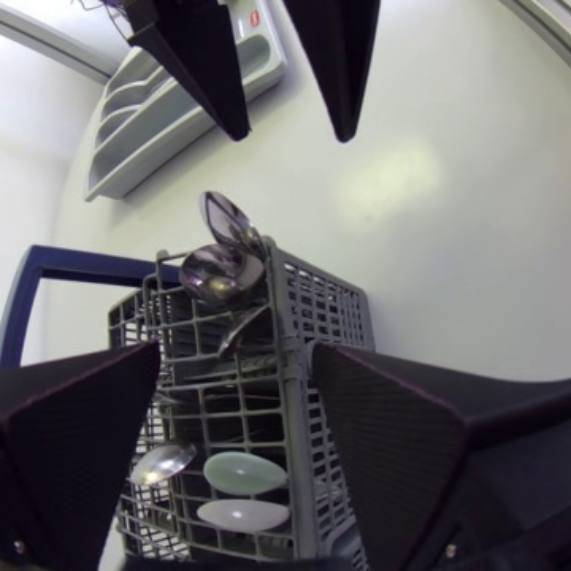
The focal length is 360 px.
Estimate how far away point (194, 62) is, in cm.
16.2
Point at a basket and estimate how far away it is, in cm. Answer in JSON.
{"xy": [245, 402], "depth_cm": 15.2}
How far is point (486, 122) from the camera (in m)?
0.205
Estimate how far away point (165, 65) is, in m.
0.163
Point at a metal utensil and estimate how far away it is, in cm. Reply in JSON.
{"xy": [221, 270], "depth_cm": 15.1}
